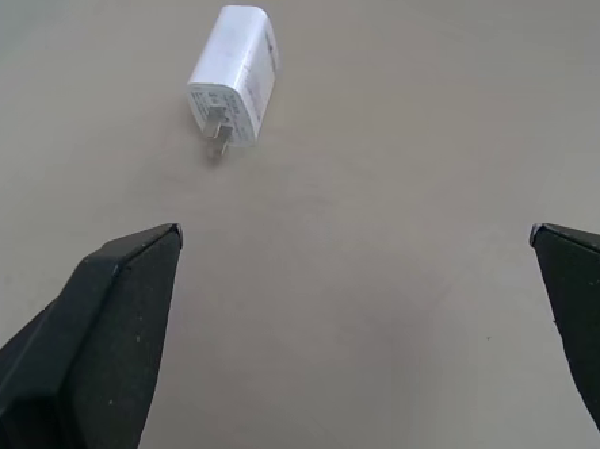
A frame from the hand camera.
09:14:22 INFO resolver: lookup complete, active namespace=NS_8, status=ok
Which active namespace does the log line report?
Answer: The active namespace is NS_8.
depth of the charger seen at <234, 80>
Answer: Somewhere near 18.4 cm.
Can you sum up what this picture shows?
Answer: A white plug-in charger lies on a plain greyish-beige surface, with two dark gripper fingers reaching in from the left and right edges.
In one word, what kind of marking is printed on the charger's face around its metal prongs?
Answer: Text
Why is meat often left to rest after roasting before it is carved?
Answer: Resting helps the meat hold on to its juices when it is cut.
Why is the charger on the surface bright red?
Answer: It isn't red; it's white.
